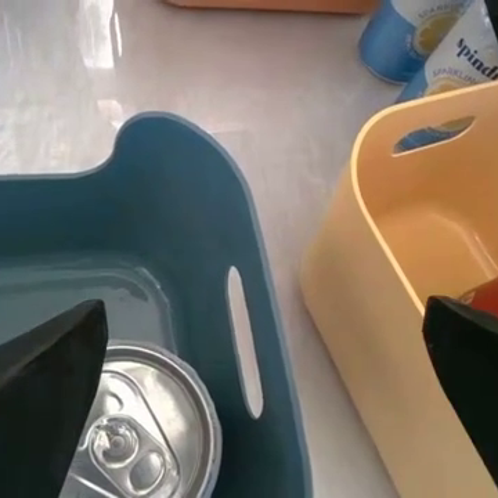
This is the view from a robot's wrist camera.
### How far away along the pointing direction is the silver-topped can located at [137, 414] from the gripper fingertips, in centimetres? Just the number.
0.7

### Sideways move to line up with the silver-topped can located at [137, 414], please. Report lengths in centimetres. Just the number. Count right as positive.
-3.6

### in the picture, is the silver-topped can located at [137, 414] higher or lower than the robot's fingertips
lower

